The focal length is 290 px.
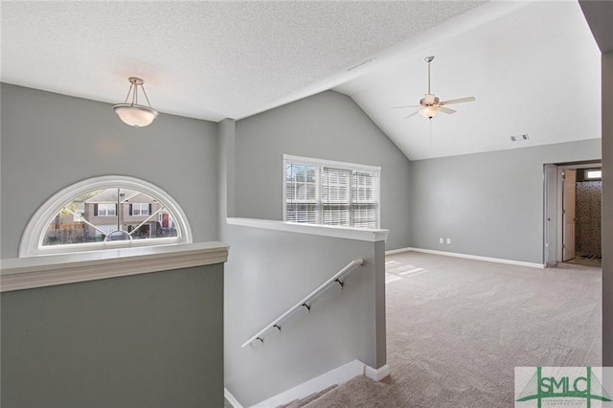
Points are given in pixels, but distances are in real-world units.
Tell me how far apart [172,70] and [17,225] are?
2448 millimetres

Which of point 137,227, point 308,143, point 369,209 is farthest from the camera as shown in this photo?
point 369,209

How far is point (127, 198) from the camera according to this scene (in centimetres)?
399

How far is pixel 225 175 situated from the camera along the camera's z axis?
4414 millimetres

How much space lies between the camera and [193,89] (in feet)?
10.9

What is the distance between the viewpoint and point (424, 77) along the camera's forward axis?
5.30 metres

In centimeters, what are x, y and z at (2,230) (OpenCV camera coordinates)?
(-325, 28, 314)

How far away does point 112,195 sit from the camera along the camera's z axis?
3.89m

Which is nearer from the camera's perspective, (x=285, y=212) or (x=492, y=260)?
(x=285, y=212)

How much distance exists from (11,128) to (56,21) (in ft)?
6.17

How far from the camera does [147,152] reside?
4.01 meters

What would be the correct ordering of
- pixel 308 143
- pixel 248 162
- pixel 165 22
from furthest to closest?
pixel 308 143
pixel 248 162
pixel 165 22

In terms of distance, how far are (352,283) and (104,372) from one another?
1.75m

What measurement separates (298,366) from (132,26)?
3.40m

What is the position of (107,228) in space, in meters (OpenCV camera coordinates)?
(-2.62, 0.32, 3.88)

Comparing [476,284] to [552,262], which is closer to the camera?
[476,284]

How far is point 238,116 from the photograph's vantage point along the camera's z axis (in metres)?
4.33

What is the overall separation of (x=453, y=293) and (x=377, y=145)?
3.97 meters

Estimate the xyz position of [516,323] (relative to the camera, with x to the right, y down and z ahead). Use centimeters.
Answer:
(237, 135, 331)

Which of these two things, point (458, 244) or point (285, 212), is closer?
point (285, 212)

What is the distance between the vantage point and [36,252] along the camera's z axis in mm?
3385

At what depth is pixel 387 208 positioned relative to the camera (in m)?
7.43

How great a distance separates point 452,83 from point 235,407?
6.38m
